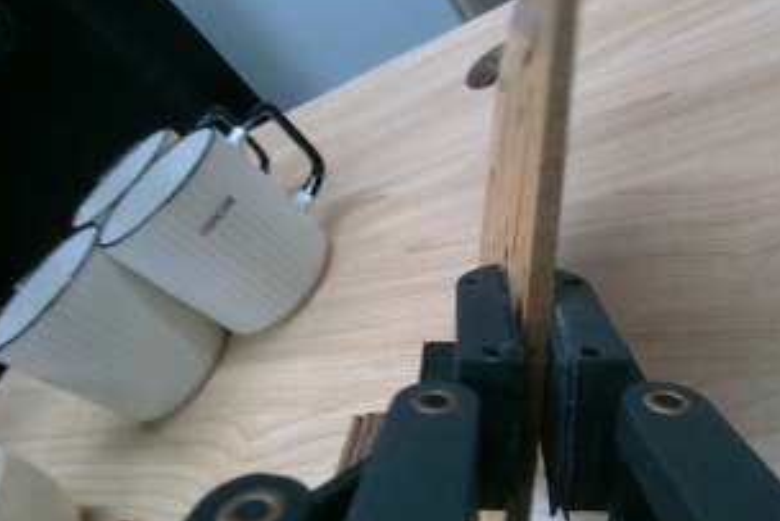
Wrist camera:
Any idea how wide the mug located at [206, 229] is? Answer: 7.9 cm.
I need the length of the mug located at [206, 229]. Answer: 12.1 cm.
